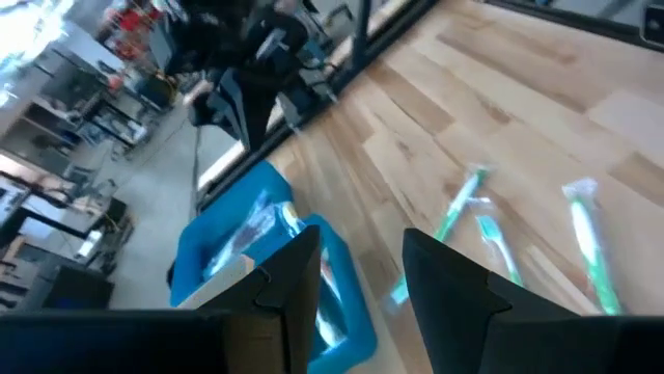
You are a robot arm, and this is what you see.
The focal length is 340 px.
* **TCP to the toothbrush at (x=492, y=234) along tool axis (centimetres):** 21.9
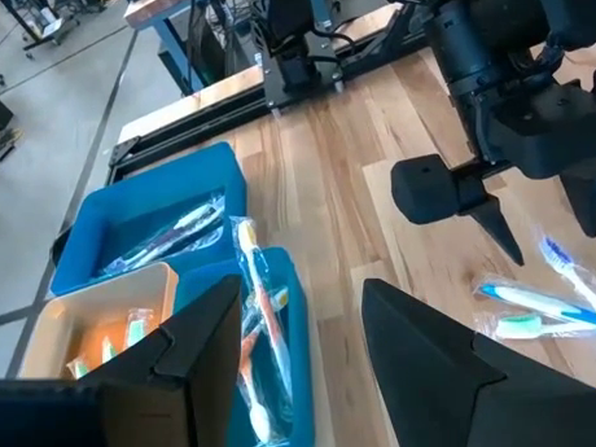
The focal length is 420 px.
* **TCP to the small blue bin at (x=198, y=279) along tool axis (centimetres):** 30.4
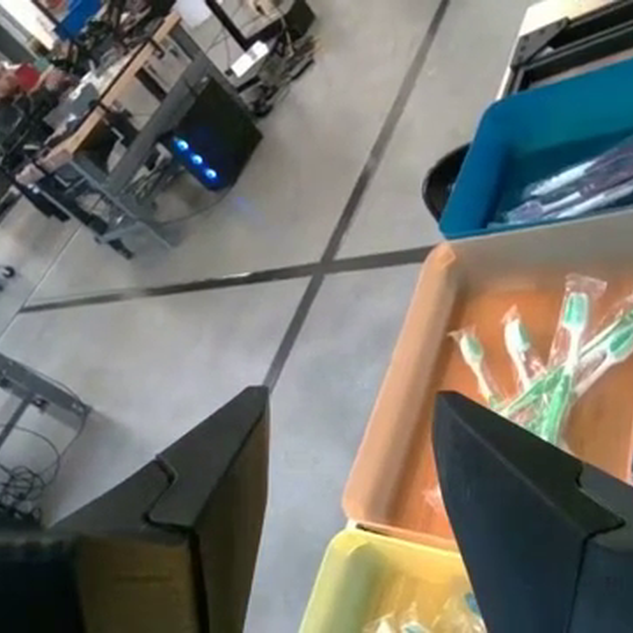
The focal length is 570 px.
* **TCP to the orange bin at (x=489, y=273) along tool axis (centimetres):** 39.8
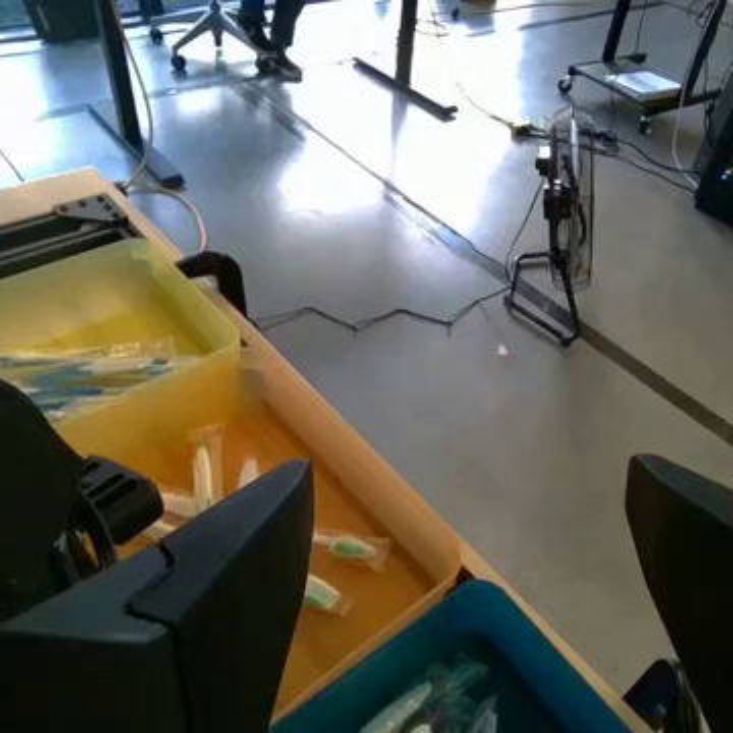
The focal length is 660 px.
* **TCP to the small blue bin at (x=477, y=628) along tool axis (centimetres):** 22.9
